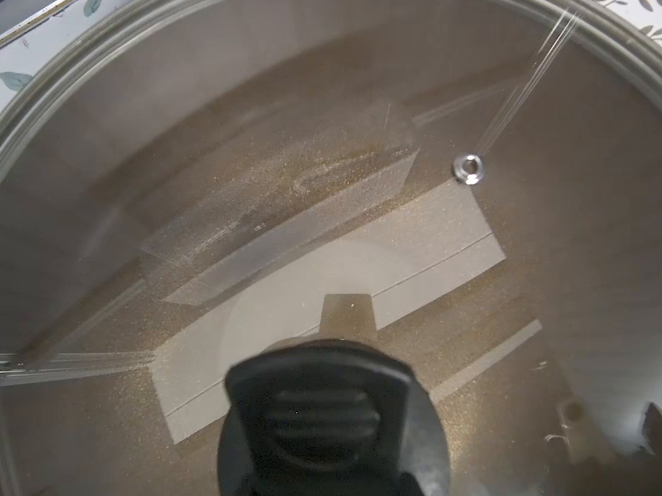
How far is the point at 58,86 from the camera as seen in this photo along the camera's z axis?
13.5cm

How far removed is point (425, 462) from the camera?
8.5 cm

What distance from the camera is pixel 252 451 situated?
0.076 meters

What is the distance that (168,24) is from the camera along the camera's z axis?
0.457ft

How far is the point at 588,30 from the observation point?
0.135m

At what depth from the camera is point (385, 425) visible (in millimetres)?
74

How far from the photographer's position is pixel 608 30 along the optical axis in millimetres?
132

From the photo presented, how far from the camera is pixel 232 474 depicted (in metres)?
0.083
